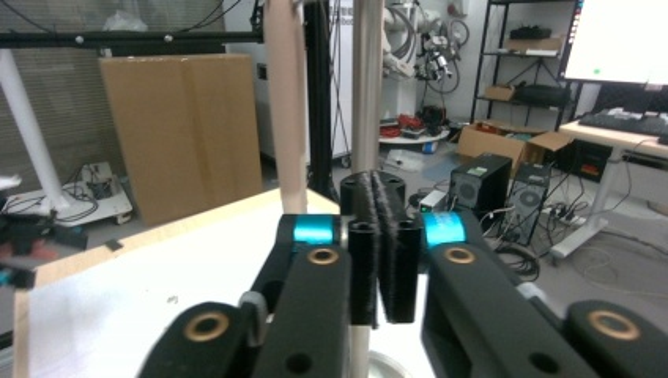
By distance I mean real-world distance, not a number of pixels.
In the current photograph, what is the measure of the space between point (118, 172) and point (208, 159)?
2.908 ft

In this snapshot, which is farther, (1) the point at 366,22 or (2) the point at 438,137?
(2) the point at 438,137

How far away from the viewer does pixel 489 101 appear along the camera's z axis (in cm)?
302.6

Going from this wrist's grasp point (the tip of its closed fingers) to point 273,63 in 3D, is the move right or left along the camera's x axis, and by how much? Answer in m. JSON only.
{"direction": "left", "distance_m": 0.043}

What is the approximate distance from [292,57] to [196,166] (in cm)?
194.6

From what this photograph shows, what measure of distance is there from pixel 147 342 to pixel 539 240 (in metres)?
1.849

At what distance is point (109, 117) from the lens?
228.3 cm

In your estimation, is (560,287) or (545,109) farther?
(545,109)

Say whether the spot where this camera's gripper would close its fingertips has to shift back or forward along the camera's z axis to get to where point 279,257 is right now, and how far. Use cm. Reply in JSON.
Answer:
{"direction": "back", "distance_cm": 3.0}

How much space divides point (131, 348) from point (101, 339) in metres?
0.051

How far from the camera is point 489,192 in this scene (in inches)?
67.54

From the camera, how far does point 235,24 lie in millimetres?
2023

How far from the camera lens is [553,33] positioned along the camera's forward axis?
2.603 meters

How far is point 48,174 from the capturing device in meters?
1.878

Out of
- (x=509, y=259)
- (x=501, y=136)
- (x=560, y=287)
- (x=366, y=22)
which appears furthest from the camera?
(x=501, y=136)

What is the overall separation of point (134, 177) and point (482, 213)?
1.827m

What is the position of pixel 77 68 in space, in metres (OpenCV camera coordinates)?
(-1.589, -0.740, 2.103)

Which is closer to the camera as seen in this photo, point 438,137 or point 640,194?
point 640,194

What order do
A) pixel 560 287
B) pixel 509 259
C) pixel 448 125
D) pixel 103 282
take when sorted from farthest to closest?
pixel 448 125 → pixel 509 259 → pixel 560 287 → pixel 103 282

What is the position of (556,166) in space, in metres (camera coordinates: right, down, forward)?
(1.691, -0.165, 2.589)

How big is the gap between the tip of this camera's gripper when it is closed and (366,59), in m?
0.133

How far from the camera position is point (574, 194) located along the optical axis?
2233 millimetres

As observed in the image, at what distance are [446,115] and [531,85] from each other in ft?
2.757

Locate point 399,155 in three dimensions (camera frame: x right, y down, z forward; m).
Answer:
(0.554, -0.281, 2.936)

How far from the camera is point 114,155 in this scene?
92.99 inches

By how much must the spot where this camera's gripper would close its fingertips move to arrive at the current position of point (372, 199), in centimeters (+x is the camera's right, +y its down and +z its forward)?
(0.2, -0.3, -1.3)

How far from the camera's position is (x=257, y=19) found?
1327mm
